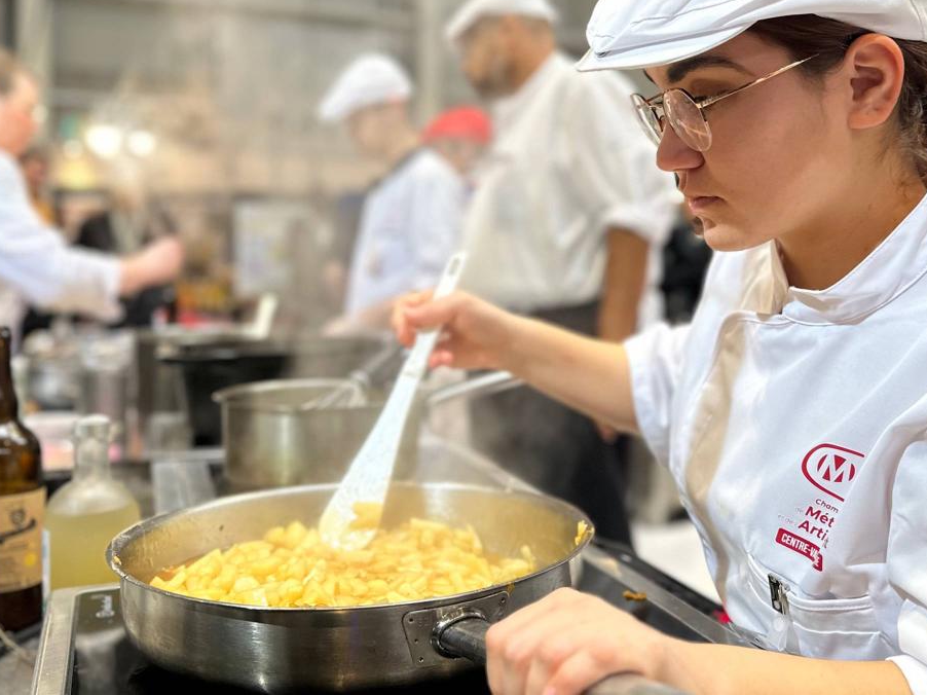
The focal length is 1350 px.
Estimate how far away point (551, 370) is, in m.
1.289
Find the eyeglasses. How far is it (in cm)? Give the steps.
Pixel: (689, 111)
Opposite edges: (643, 125), (814, 57)
Apparent size = √((814 - 643)² + (125 - 57)²) = 184 px
Real size ≈ 12.5 cm
Depth = focal length × real size / apparent size = 1350 × 12.5 / 184 = 91.7 cm
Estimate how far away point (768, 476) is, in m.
0.973
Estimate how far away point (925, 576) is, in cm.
82.8
